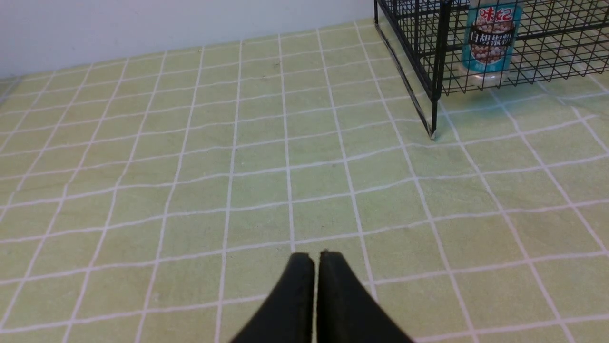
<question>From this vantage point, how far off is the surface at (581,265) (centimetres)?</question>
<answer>26.2 centimetres</answer>
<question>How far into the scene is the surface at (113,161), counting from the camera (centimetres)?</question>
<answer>40.1 centimetres</answer>
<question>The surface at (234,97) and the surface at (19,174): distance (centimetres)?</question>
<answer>21.6 centimetres</answer>
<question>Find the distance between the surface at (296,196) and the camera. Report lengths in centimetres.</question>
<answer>33.6 centimetres</answer>
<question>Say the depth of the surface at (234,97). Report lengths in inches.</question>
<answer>18.1 inches</answer>
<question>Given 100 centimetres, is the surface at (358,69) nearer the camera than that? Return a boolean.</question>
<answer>true</answer>
